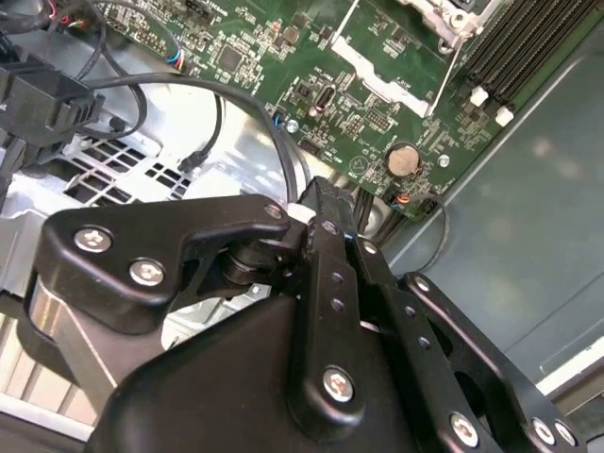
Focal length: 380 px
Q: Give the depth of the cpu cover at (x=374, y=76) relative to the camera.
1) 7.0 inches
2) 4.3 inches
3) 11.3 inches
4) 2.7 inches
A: 1
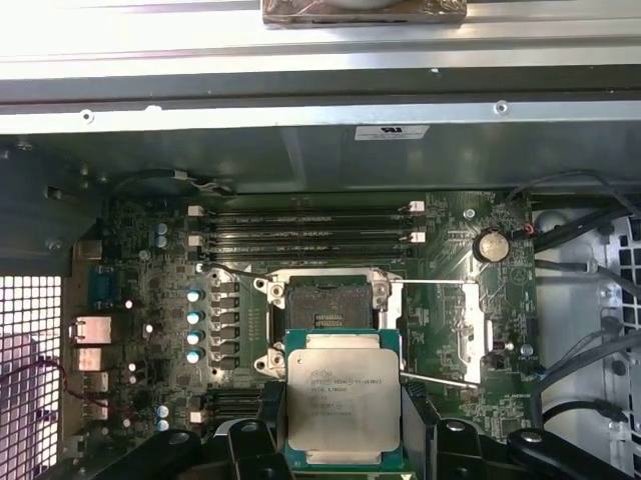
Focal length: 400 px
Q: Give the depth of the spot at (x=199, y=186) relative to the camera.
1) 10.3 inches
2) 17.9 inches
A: 1
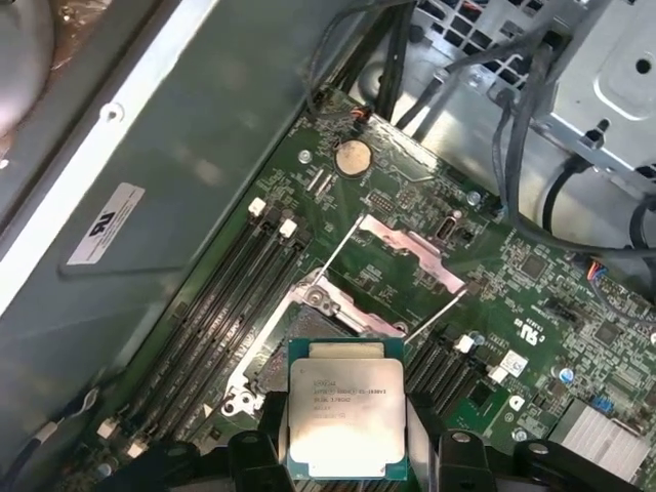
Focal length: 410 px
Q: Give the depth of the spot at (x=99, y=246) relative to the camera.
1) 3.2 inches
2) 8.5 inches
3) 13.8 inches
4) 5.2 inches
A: 4
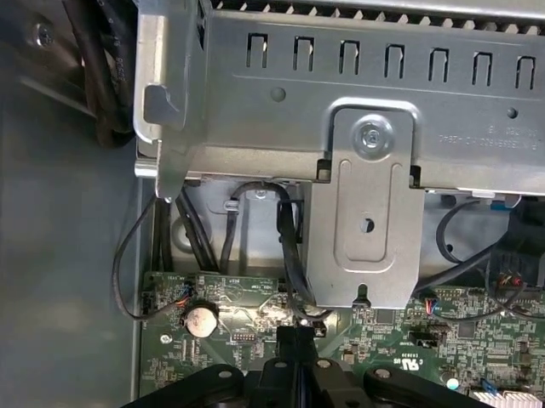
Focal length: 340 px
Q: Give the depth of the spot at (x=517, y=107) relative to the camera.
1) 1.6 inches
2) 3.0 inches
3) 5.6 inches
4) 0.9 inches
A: 3
